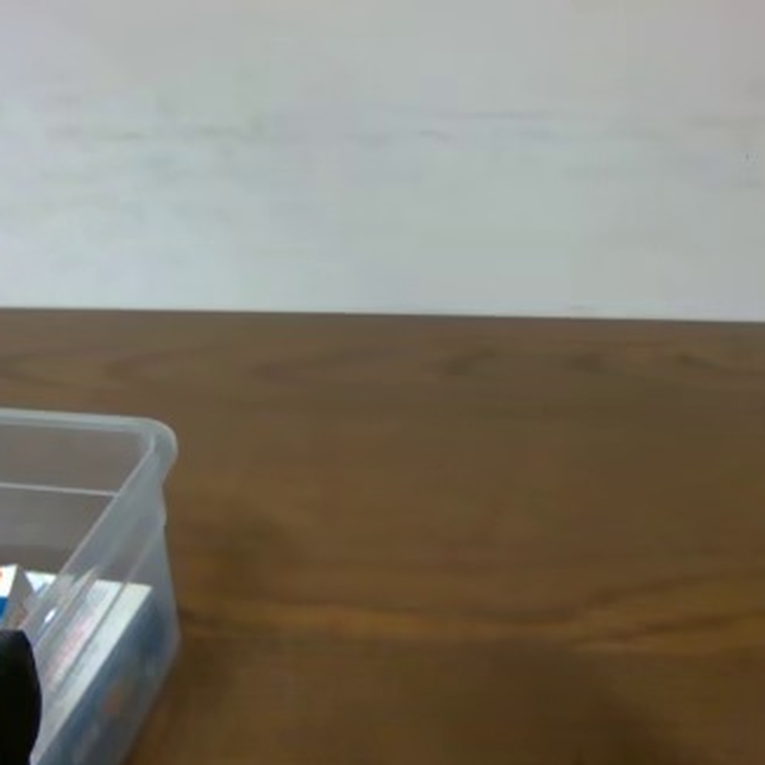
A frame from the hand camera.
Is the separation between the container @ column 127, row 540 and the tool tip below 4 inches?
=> No
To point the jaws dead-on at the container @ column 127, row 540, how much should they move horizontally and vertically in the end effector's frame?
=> Left 3.9 inches, down 3.0 inches
